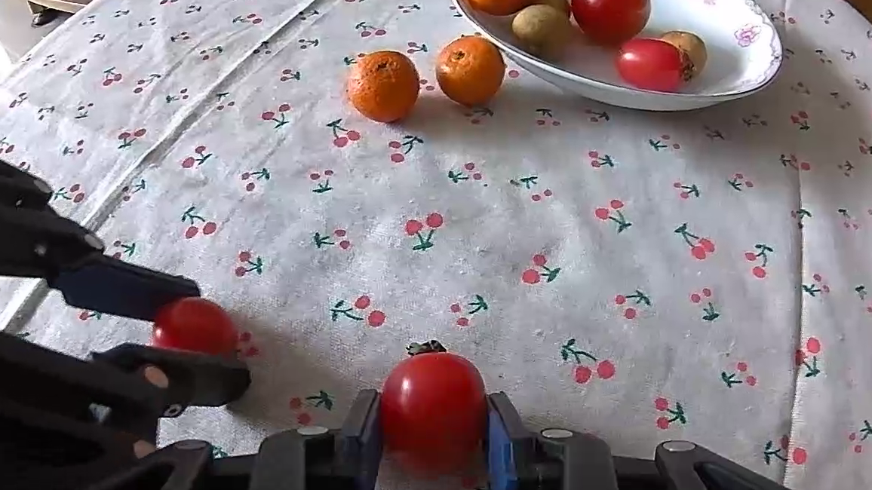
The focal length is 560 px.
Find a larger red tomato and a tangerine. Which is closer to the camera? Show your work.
Larger red tomato: at (432, 399), depth ≈ 13.2 cm
Tangerine: at (382, 84), depth ≈ 22.9 cm
Compare the depths: 13.2 < 22.9
Closer: larger red tomato
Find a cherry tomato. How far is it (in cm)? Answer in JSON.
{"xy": [193, 322], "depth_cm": 16.6}
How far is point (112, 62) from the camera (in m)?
0.283
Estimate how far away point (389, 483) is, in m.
0.162
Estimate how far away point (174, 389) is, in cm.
13.7
